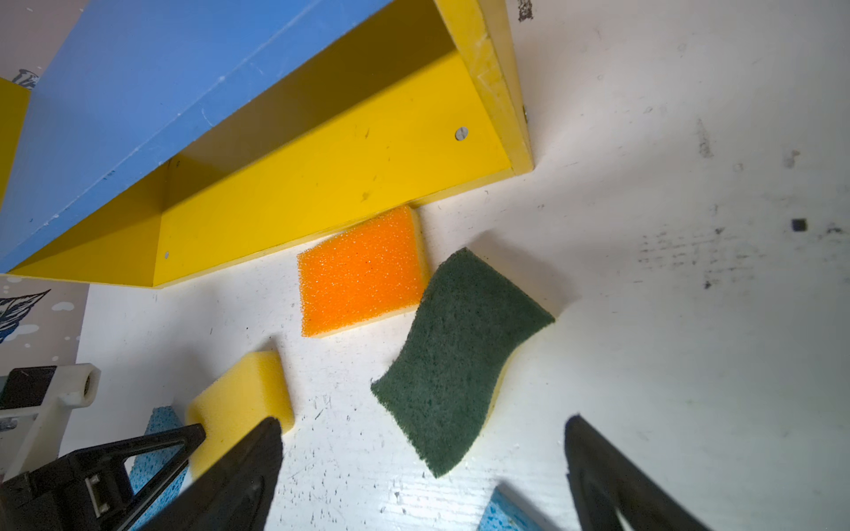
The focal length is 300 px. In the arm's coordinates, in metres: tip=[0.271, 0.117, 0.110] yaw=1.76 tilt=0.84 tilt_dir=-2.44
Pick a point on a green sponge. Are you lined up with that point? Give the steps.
Green sponge: at (476, 314)
Spot straight below the gripper: (493, 395)
Gap right in the image ≈ -0.008 m
Gap up in the image ≈ 0.041 m
Image right, in the arm's axes = (cos(yaw), sin(yaw)) = (cos(1.76), sin(1.76)) = (-0.188, 0.982)
Image up, in the arm's axes = (-sin(yaw), cos(yaw)) = (-0.982, -0.188)
Move = gap right × image right + gap up × image up = -0.008 × (-0.188, 0.982) + 0.041 × (-0.982, -0.188) = (-0.039, -0.016) m
Goal = tip + move = (0.271, 0.117) + (-0.039, -0.016) = (0.232, 0.101) m
Distance to move = √((-0.039)² + (-0.016)²) = 0.042 m
Lined up (within 0.02 m)? 0.042 ≥ 0.02, so no
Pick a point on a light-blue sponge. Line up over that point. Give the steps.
Light-blue sponge: at (164, 421)
Spot straight below the gripper: (493, 395)
Gap right in the image ≈ -0.379 m
Gap up in the image ≈ -0.059 m
Image right, in the arm's axes = (cos(yaw), sin(yaw)) = (cos(1.76), sin(1.76)) = (-0.188, 0.982)
Image up, in the arm's axes = (-sin(yaw), cos(yaw)) = (-0.982, -0.188)
Move = gap right × image right + gap up × image up = -0.379 × (-0.188, 0.982) + (-0.059) × (-0.982, -0.188) = (0.129, -0.361) m
Goal = tip + move = (0.271, 0.117) + (0.129, -0.361) = (0.400, -0.244) m
Distance to move = √(0.129² + (-0.361)²) = 0.383 m
Already lined up (within 0.02 m)? 0.383 ≥ 0.02, so no
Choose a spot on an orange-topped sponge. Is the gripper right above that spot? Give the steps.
Orange-topped sponge: at (364, 271)
Spot straight below the gripper: (493, 395)
Gap right in the image ≈ -0.096 m
Gap up in the image ≈ 0.073 m
Image right, in the arm's axes = (cos(yaw), sin(yaw)) = (cos(1.76), sin(1.76)) = (-0.188, 0.982)
Image up, in the arm's axes = (-sin(yaw), cos(yaw)) = (-0.982, -0.188)
Move = gap right × image right + gap up × image up = -0.096 × (-0.188, 0.982) + 0.073 × (-0.982, -0.188) = (-0.054, -0.108) m
Goal = tip + move = (0.271, 0.117) + (-0.054, -0.108) = (0.217, 0.009) m
Distance to move = √((-0.054)² + (-0.108)²) = 0.121 m
Lined up (within 0.02 m)? 0.121 ≥ 0.02, so no
